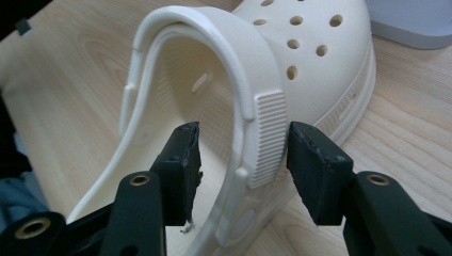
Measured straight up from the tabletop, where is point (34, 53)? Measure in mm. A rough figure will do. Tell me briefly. Measured up from the tabletop, point (34, 53) is at 0 mm.
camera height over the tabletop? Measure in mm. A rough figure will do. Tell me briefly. The camera is 161 mm above the tabletop.
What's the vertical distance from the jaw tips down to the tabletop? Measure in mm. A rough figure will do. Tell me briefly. The tool tip's height over the tabletop is 58 mm.
